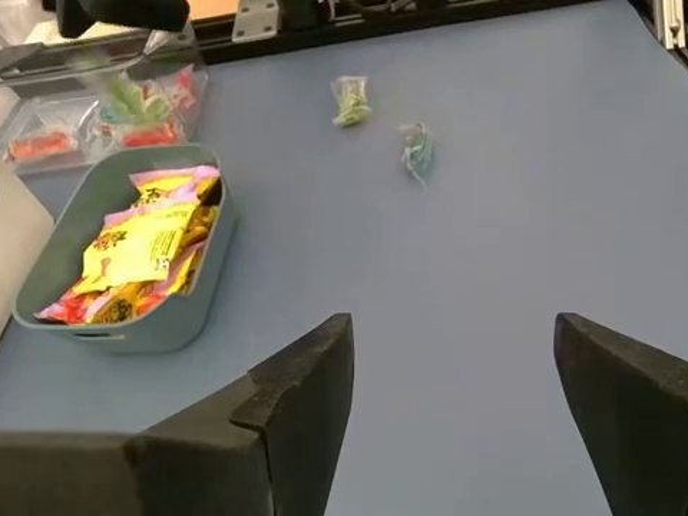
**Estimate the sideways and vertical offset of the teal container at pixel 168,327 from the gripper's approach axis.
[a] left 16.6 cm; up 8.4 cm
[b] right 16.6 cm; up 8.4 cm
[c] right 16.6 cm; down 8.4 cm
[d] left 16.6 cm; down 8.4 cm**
[d] left 16.6 cm; down 8.4 cm

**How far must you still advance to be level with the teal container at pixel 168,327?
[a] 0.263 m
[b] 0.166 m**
[b] 0.166 m

